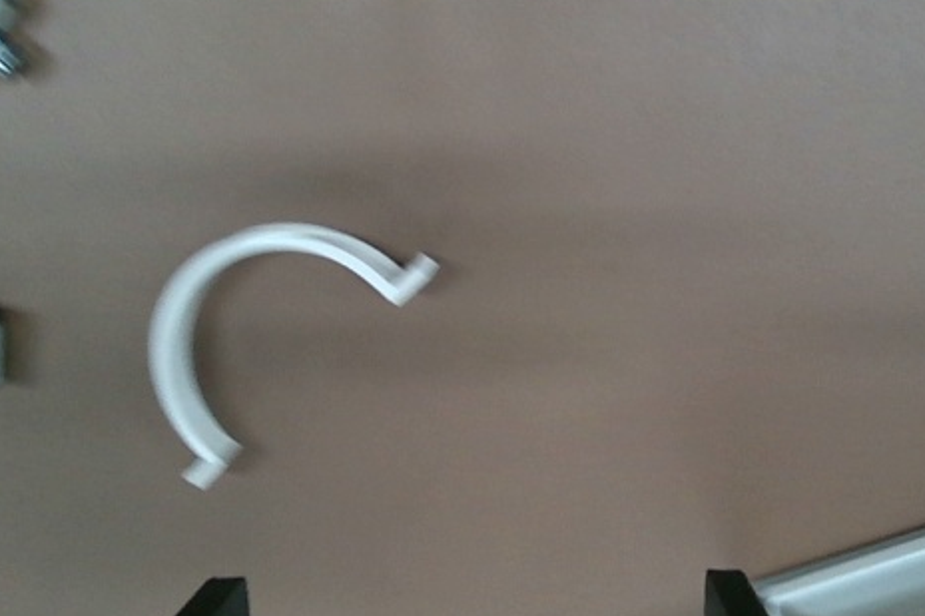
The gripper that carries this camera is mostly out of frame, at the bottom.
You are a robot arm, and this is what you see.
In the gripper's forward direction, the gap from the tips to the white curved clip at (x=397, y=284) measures 25.7 centimeters.
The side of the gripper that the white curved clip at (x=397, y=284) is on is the left.
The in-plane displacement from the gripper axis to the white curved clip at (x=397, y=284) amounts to 6.2 centimeters left and 4.7 centimeters up.
